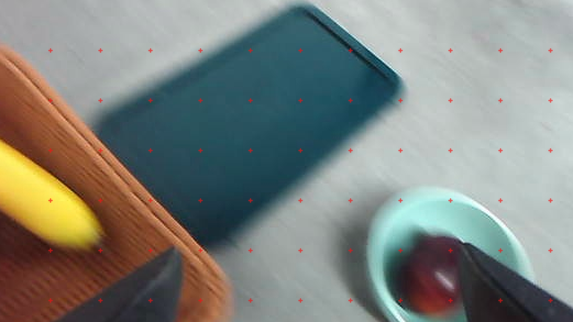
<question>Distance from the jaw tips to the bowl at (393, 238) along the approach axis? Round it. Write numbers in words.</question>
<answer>ten inches</answer>
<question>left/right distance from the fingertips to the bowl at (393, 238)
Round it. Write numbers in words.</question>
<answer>right two inches</answer>
